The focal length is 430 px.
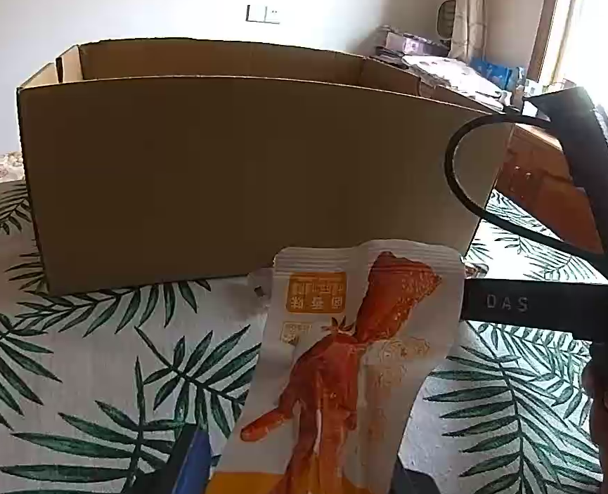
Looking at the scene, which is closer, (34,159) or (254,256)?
(34,159)

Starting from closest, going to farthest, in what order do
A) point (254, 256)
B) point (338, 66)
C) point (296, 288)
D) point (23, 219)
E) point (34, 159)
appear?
point (296, 288)
point (34, 159)
point (254, 256)
point (23, 219)
point (338, 66)

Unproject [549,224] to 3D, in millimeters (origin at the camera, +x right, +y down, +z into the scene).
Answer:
(828, -108, 1303)

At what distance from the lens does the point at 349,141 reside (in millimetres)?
236

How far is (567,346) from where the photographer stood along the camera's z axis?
0.265 meters

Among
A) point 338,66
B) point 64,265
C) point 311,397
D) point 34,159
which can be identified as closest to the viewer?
point 311,397

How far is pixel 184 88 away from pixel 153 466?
16.5 centimetres

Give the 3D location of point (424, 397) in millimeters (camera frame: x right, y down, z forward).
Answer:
(62, 74, 204)

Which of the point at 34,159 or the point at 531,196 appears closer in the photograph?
the point at 34,159

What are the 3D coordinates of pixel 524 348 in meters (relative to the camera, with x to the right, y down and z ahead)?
(0.146, 0.061, 0.253)

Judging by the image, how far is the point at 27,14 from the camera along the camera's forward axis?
1383mm

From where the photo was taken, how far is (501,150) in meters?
0.283

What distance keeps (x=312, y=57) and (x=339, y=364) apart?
1.276ft

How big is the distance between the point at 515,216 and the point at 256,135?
36.4cm

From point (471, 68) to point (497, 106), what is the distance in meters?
0.354

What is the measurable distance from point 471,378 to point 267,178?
157mm

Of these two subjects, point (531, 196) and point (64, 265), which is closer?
point (64, 265)

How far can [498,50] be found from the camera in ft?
5.962

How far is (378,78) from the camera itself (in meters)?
0.427

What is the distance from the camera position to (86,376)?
178mm

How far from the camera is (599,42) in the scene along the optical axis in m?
1.439

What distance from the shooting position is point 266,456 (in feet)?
0.310

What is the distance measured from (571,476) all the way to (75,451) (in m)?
0.238
